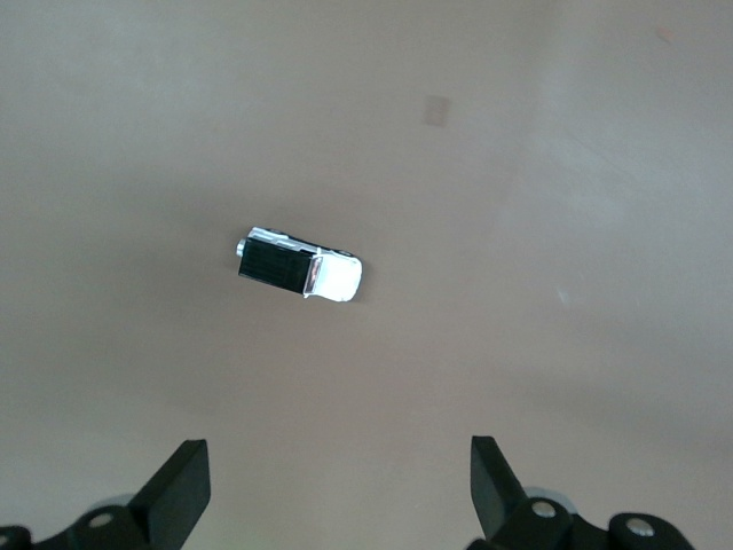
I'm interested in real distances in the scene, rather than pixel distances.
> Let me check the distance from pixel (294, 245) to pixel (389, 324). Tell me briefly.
As the crow flies, pixel (294, 245) to pixel (389, 324) is 0.143 m.
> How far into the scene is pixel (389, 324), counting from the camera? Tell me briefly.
The range from the camera to pixel (389, 324) is 0.514 m.
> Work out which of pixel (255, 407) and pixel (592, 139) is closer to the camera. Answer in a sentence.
Of pixel (255, 407) and pixel (592, 139), the shallower in depth is pixel (592, 139).
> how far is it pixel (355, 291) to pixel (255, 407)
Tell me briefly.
distance from pixel (355, 291) to pixel (255, 407) is roughly 0.194 m
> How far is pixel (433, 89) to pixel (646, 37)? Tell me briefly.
Going straight from pixel (433, 89) to pixel (646, 37) covers 0.213 m.
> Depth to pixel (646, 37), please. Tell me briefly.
The photo places pixel (646, 37) at a depth of 0.434 m.
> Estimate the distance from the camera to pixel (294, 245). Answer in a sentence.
The distance between the camera and pixel (294, 245) comes out to 0.467 m.
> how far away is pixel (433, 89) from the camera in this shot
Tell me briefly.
The camera is separated from pixel (433, 89) by 0.456 m.
